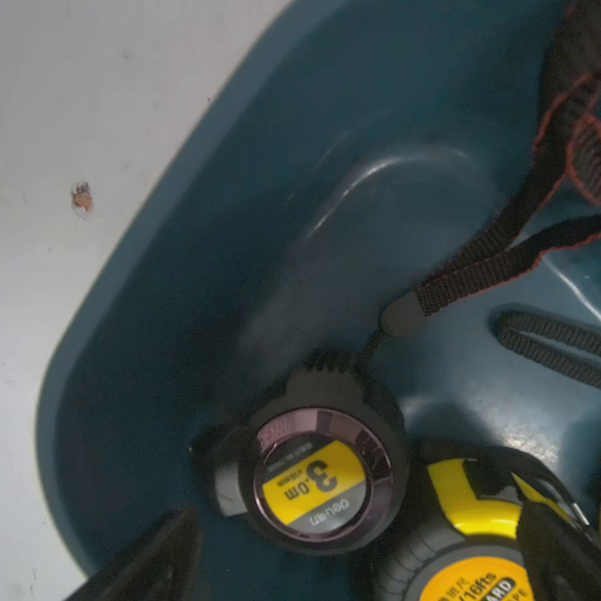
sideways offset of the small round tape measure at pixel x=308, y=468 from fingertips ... 0.8 cm left.
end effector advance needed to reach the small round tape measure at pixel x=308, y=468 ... 2.3 cm.
